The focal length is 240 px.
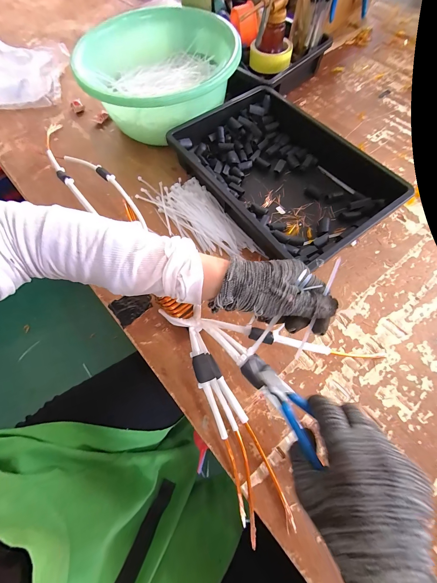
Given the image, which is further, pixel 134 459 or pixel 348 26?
pixel 348 26

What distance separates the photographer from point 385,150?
48.6cm

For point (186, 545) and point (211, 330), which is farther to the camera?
point (186, 545)

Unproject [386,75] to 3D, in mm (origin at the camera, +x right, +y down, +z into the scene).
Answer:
(416, -534, 583)

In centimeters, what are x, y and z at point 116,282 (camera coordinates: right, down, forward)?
(-10.1, -0.9, 23.2)

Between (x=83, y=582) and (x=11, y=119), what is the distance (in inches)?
33.98

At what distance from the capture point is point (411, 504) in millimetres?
166

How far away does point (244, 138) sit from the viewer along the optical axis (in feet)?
1.60

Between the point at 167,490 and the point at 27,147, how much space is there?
2.462ft

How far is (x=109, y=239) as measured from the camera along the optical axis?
220 mm

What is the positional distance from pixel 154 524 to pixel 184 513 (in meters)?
0.06

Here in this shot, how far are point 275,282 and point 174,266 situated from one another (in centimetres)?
9.3

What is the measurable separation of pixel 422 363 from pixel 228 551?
44.9cm

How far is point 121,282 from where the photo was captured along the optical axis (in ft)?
0.76

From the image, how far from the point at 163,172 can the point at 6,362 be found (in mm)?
1128

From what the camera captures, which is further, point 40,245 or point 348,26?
point 348,26

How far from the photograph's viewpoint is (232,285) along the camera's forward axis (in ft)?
0.70

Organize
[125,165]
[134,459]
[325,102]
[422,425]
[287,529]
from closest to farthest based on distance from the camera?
[287,529]
[422,425]
[134,459]
[125,165]
[325,102]

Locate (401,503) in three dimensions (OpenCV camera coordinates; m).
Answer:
(0.126, 0.146, 0.163)

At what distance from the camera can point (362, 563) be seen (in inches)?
6.13

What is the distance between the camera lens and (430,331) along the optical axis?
343mm

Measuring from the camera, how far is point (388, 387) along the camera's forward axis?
12.45 inches

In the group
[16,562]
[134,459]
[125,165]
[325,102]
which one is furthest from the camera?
[325,102]
